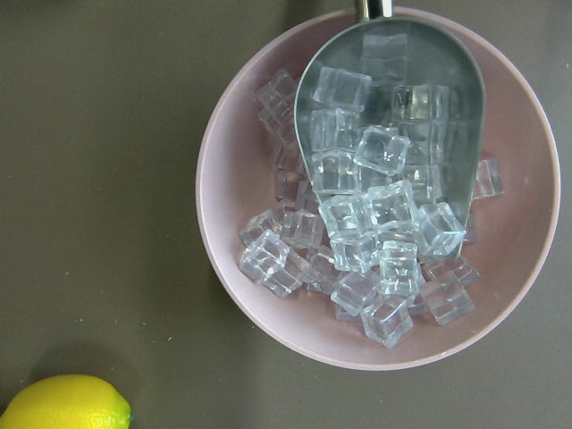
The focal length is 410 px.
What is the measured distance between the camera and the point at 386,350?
0.248m

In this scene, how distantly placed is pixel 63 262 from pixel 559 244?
0.396m

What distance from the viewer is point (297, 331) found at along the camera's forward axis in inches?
9.90

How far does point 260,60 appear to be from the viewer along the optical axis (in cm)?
22.5

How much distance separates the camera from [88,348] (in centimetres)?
33.9

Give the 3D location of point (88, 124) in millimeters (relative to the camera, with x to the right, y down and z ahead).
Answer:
(-156, -70, 326)

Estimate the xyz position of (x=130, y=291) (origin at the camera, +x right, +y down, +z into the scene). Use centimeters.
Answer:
(-12.7, 6.4, 33.5)

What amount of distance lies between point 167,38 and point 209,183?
0.152 meters

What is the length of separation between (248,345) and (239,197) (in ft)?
0.428

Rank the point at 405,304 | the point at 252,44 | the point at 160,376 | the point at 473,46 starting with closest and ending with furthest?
1. the point at 473,46
2. the point at 405,304
3. the point at 252,44
4. the point at 160,376

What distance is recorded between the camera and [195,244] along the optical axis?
331 mm

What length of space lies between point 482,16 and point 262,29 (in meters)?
0.168

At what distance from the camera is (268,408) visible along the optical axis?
339 mm

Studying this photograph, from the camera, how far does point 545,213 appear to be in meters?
0.230

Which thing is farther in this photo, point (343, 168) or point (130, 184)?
point (130, 184)

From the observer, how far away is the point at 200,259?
332 mm

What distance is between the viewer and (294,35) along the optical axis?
0.735 feet

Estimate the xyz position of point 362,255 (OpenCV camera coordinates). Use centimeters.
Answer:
(4.4, 2.5, 24.1)

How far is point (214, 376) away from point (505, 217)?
0.819 ft

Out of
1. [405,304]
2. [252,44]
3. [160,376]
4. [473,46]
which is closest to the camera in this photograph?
[473,46]

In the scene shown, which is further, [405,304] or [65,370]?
[65,370]

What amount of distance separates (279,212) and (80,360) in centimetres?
21.1

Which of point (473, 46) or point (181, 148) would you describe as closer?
point (473, 46)
